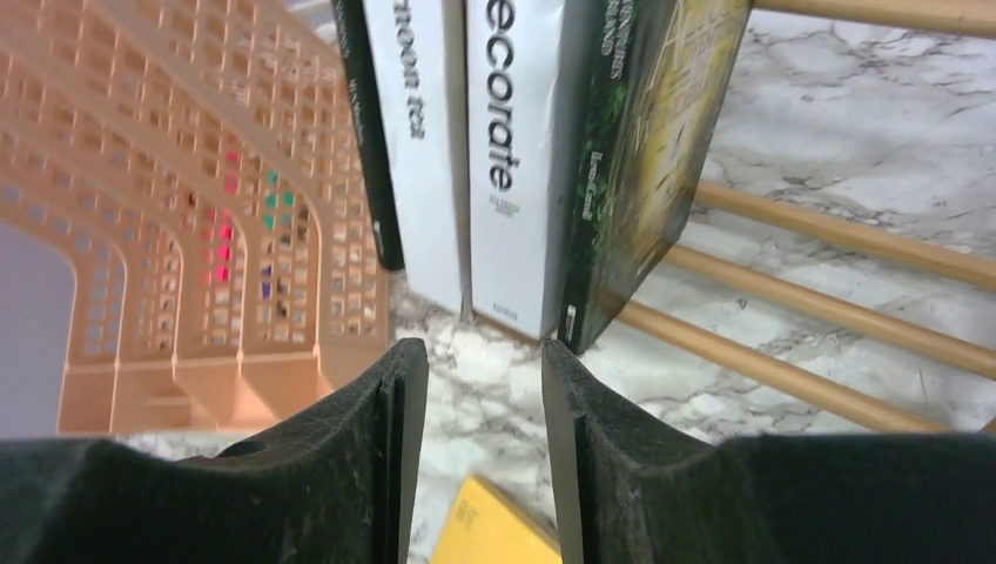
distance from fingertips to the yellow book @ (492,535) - 26.8cm
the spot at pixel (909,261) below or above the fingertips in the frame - above
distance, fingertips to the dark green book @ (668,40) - 13.0cm
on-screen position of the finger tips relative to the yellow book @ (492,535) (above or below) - above
